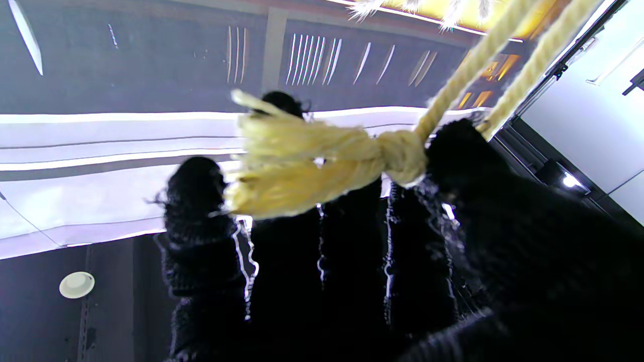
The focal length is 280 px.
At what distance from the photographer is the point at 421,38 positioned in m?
0.558

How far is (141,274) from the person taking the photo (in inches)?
66.13

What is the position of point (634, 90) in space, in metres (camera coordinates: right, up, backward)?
(2.456, 0.741, -2.083)

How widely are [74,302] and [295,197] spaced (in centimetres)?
202.5

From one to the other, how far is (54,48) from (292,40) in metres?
0.318

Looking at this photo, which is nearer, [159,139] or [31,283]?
[159,139]

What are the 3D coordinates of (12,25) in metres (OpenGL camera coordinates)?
(-0.355, 0.185, -0.308)

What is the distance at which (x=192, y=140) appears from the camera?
50.0cm

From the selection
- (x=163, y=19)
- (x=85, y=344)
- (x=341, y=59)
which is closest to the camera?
(x=163, y=19)

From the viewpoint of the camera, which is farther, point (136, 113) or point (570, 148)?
point (570, 148)

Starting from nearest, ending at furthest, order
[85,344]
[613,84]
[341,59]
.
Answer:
[341,59] < [85,344] < [613,84]

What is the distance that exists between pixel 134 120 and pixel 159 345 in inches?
62.49

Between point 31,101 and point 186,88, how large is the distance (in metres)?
0.194

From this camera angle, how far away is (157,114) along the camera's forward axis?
44.3cm

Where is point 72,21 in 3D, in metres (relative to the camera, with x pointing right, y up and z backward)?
(-0.300, 0.199, -0.327)

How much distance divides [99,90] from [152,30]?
11.7cm

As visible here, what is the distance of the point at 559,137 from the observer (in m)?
2.644

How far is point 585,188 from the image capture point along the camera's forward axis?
2.494m

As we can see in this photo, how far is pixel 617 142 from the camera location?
2.264 meters

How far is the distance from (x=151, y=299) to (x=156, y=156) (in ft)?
5.005

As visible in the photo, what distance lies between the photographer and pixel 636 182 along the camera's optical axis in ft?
7.319

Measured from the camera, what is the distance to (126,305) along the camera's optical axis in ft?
5.124

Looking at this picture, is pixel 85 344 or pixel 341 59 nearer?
pixel 341 59
